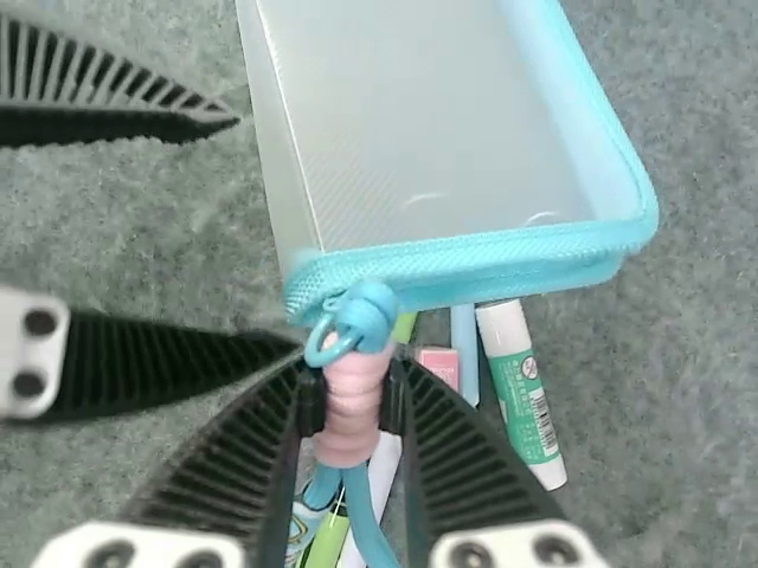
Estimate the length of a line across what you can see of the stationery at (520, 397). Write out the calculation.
Physical span ≈ 1.9 cm
Opposite edges: (500, 403), (543, 391)
Span in the image = √((543 - 500)² + (403 - 391)²) = 45 px
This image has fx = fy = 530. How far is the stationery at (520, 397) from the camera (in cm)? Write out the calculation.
Distance from the camera = focal length × physical span / span in the image = 530 × 1.9 / 45 = 22.4 cm
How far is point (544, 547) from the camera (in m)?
0.076
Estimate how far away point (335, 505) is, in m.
0.218
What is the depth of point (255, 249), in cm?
22.9
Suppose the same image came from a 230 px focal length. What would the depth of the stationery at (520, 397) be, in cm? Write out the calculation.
Distance from the camera = focal length × physical span / span in the image = 230 × 1.9 / 45 = 9.7 cm
